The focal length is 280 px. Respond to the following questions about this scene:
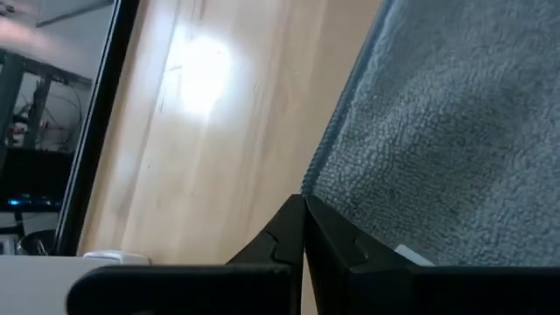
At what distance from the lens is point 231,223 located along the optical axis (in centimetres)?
21.3

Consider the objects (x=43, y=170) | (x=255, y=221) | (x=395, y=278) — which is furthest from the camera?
(x=43, y=170)

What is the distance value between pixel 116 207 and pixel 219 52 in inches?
8.04

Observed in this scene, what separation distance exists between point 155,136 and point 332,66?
200 mm

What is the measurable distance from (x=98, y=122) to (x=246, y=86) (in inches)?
9.10

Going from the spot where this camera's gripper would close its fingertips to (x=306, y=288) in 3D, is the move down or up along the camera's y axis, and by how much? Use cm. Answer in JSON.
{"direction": "down", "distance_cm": 5.8}

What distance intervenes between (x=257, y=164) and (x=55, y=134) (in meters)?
2.877

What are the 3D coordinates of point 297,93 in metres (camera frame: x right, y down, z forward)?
(0.010, -0.047, 0.198)

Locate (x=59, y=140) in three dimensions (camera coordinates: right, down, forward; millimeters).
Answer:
(-1878, -169, 2372)

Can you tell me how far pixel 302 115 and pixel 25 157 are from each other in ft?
8.571

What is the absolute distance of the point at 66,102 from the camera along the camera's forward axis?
251.7 centimetres

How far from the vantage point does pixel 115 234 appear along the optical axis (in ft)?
0.995

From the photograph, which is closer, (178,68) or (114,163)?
(178,68)

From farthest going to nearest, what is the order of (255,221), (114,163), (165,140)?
(114,163), (165,140), (255,221)

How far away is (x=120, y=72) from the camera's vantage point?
35.7cm

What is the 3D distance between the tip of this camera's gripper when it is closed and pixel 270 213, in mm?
89

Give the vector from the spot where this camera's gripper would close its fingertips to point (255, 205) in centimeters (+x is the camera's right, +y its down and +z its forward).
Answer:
(-2.9, 1.3, 9.4)

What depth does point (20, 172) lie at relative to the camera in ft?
6.665

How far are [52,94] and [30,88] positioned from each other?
145 mm

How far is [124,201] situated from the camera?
30.4cm

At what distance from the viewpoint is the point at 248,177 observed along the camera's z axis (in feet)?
0.692

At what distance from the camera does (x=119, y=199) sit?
31.1 cm

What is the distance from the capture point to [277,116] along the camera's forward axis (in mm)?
205

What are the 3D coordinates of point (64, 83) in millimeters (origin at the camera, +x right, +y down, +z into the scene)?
(-1988, -702, 2559)

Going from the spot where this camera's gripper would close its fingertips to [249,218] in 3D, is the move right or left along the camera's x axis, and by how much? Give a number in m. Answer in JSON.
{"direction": "left", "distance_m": 0.033}

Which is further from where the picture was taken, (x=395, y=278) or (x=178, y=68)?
(x=178, y=68)
